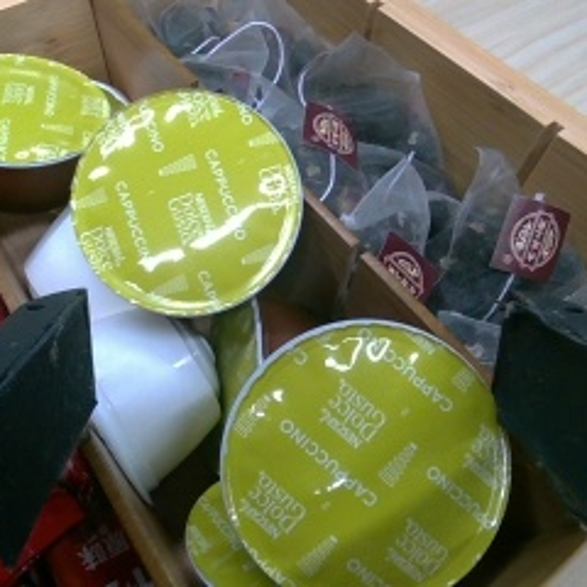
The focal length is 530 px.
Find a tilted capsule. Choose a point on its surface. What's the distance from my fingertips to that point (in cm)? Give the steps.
Where the fingertips would meet: pixel (292, 329), depth ≈ 11.4 cm
Tilted capsule: pixel (184, 201), depth ≈ 12.3 cm
Ahead = object depth - fingertip depth = 12.3 - 11.4 = 0.9 cm
Right of the fingertips ≈ -2.4 cm
Down from the fingertips ≈ -2.9 cm
Total distance = √(ahead² + right² + down²) = √(0.9² + (-2.4)² + (-2.9)²) = 3.9 cm
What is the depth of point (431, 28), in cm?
16.4
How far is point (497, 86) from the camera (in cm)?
14.9
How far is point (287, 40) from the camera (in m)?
0.183
